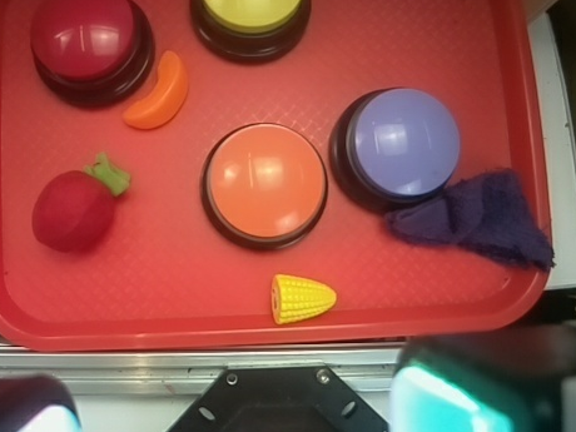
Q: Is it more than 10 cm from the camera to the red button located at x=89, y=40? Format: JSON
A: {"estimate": true}
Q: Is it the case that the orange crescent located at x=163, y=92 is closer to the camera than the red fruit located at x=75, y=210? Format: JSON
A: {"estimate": false}
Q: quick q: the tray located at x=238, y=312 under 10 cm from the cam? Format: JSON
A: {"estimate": false}
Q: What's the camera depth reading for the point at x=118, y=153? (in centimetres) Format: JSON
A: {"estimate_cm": 28.7}
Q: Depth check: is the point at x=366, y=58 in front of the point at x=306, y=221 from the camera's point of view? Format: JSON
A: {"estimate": false}
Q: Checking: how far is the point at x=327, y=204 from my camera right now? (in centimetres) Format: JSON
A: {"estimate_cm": 30.2}
